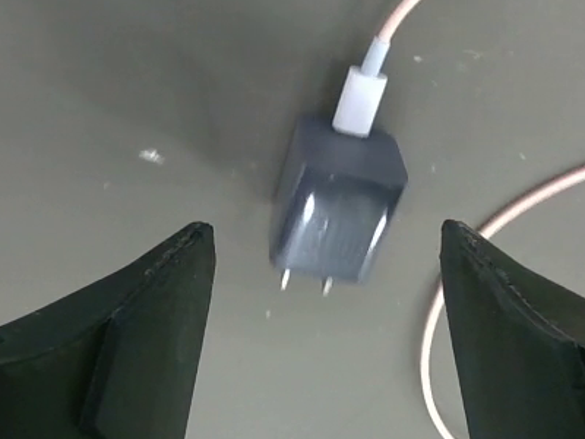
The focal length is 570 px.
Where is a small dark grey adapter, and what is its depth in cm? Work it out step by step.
Location: (341, 185)
Edge pixels: (318, 277), (355, 134)
Apparent size = sqrt((355 - 318)^2 + (277 - 134)^2) = 148 px
Physical size: about 3.8 cm
Distance = focal length * physical size / apparent size = 570 * 3.8 / 148 = 14.6 cm
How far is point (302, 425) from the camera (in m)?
0.226
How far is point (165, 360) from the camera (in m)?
0.108
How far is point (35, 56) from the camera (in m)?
0.141
